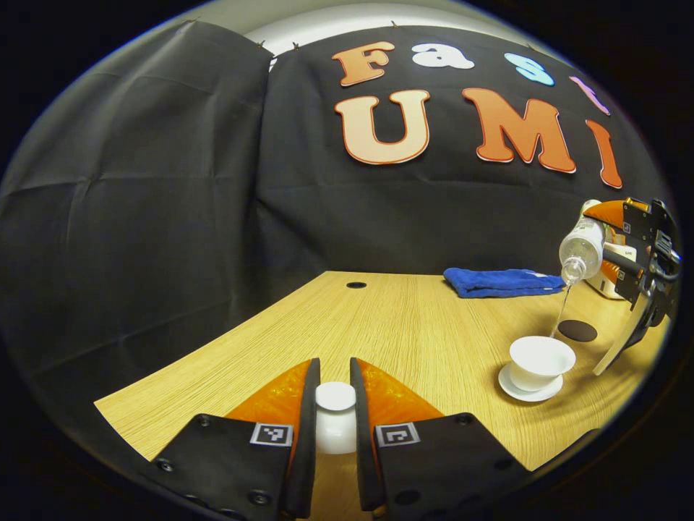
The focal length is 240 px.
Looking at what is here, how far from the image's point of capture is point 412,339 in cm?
35.5

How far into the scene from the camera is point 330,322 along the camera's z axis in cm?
43.2

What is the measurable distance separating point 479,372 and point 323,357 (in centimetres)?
22.5

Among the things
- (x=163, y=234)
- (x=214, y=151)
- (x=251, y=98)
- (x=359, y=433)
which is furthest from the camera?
(x=251, y=98)

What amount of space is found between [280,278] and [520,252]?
2.840 feet

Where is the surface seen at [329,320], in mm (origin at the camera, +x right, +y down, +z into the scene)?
(-34, 135, 439)

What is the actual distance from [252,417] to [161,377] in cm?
25.3

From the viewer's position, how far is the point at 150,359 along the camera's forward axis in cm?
35.8

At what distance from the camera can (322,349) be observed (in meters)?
0.329

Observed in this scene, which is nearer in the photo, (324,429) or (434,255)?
(324,429)

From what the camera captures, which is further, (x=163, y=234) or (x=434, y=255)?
(x=434, y=255)

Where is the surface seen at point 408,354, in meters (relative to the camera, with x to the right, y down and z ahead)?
(0.093, 0.159, 0.311)

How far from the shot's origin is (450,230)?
0.659 meters

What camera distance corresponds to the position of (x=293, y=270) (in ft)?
2.833

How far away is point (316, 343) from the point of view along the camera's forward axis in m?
0.347

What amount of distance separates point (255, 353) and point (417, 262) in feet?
1.901

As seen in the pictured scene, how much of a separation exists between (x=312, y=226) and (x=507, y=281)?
0.650 m

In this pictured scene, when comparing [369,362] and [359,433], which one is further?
[369,362]

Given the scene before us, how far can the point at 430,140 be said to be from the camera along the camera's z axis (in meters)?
0.602

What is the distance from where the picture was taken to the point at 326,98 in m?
0.658

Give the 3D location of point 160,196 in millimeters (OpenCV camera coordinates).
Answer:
(-424, -171, 385)

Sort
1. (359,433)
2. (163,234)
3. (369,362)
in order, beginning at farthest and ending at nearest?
(163,234)
(369,362)
(359,433)

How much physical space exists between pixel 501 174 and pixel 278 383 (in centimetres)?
76.7
